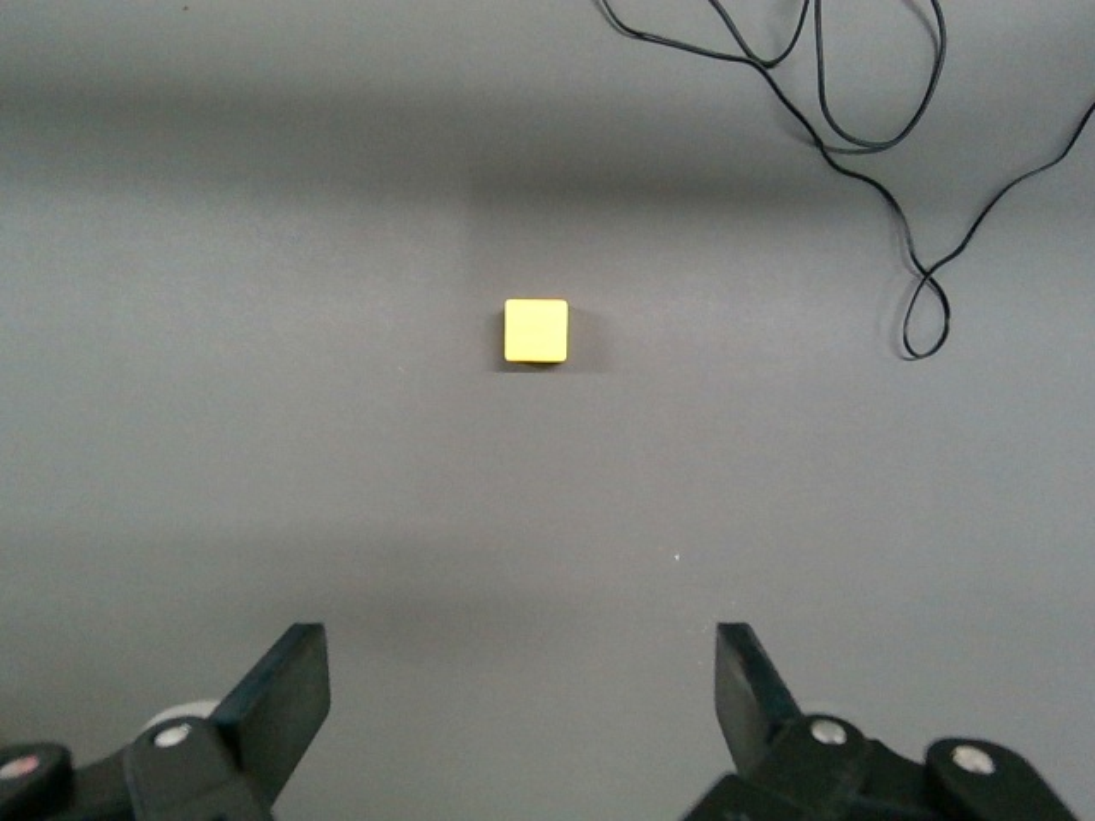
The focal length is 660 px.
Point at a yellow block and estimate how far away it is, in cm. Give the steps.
Position in the image: (534, 320)
Endpoints: (505, 331), (567, 331)
Size in pixels = 567 - 505 = 62 px
True size ≈ 5.0 cm
Depth = focal length · true size / size in pixels = 660 · 5.0 / 62 = 53.2 cm
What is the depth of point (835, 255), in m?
0.578
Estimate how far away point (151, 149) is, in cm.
58.4
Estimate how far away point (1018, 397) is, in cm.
58.4
